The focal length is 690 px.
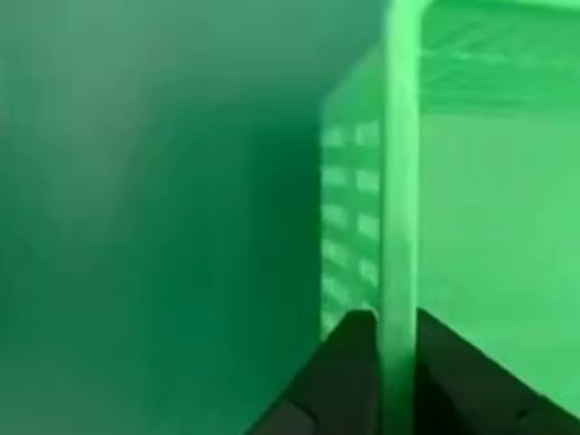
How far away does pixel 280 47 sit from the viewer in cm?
14.2

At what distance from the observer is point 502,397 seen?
0.239ft

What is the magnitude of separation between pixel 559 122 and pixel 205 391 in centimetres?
10.7

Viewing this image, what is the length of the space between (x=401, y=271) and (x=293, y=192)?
0.060 m

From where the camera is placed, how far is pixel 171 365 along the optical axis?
0.437ft

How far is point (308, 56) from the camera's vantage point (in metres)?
0.145

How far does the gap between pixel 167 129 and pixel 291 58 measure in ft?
0.100

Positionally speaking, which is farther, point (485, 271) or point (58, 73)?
point (485, 271)

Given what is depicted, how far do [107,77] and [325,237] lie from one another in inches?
2.10

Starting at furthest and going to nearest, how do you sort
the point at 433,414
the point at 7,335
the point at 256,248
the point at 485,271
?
the point at 485,271
the point at 256,248
the point at 7,335
the point at 433,414

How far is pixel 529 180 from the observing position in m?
0.168

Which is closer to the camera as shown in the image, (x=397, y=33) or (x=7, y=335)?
(x=397, y=33)

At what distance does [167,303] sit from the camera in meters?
0.133

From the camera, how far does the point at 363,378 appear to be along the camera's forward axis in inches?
3.08

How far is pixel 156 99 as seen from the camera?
0.131 meters

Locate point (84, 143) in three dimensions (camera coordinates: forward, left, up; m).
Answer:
(0.125, 0.037, 0.013)

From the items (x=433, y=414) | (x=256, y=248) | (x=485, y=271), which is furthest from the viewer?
(x=485, y=271)

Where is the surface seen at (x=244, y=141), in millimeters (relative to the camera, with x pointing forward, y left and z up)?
(139, 9, 15)

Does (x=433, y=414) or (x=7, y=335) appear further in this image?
(x=7, y=335)

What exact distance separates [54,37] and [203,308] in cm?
5.7

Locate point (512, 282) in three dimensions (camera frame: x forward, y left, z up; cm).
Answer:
(16.6, -5.4, -1.6)

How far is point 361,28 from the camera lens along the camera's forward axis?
5.92 inches
